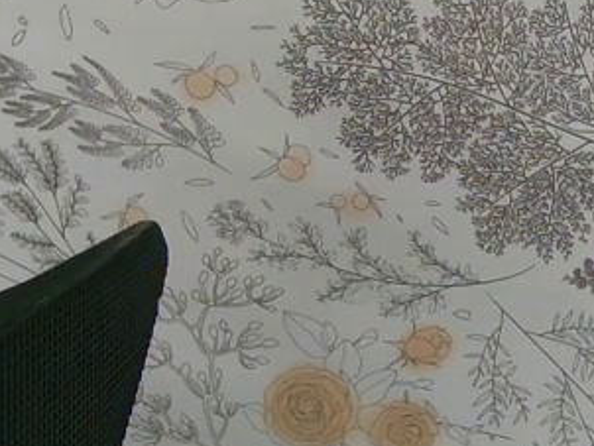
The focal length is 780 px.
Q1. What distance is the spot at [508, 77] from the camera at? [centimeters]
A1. 28.6

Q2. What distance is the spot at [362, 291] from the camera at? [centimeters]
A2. 31.8

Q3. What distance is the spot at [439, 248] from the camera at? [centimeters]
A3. 30.9

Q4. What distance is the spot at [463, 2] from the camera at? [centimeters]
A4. 27.9

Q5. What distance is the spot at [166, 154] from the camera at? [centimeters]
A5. 31.0

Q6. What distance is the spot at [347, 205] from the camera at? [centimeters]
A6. 30.8

